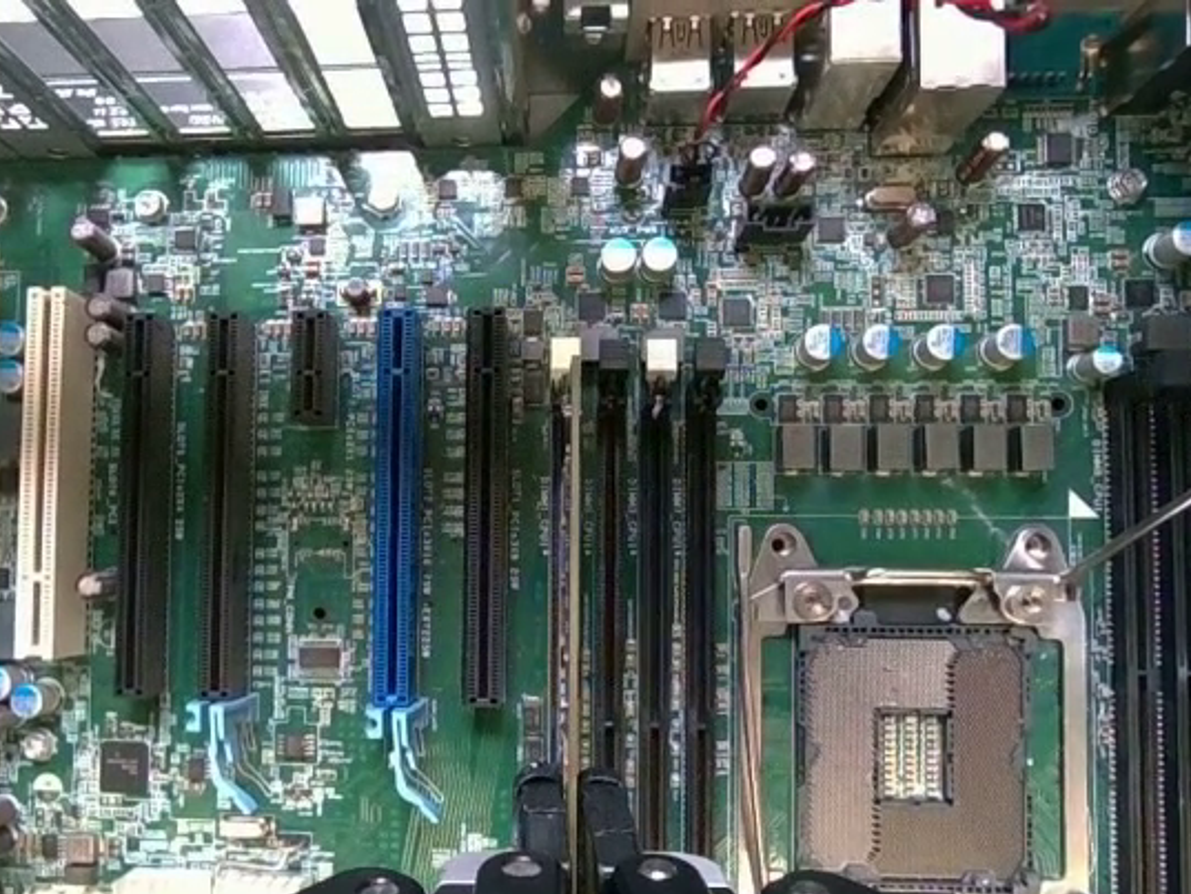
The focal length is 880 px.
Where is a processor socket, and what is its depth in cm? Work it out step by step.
Pixel: (928, 744)
Edges: (913, 631), (913, 890)
Span in pixels = 890 - 631 = 259 px
Actual span ≈ 5.7 cm
Distance from the camera = focal length · actual span / span in pixels = 880 · 5.7 / 259 = 19.4 cm
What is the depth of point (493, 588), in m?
0.20
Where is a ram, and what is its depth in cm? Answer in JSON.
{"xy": [562, 555], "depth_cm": 20.1}
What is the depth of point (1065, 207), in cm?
19.8
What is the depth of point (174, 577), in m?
0.21
